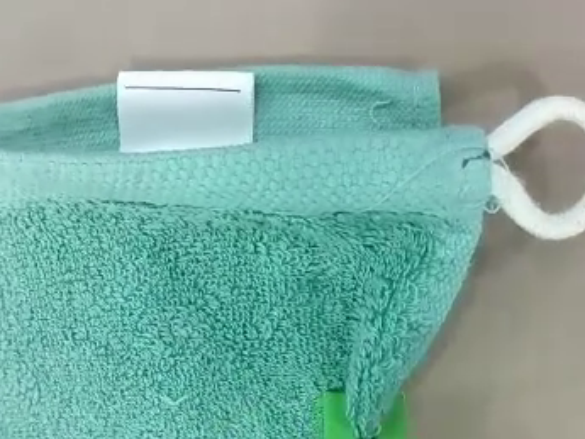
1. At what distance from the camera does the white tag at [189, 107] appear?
The estimated depth of the white tag at [189, 107] from the camera is 13.1 centimeters.
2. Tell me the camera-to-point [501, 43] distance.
Seen from the camera, point [501, 43] lies at a depth of 12.5 centimeters.
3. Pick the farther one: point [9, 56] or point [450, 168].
Of the pair point [9, 56] and point [450, 168], the one farther out is point [9, 56].
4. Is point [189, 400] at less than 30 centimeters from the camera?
Yes.
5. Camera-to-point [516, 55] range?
From the lens, point [516, 55] is about 12.6 centimeters away.
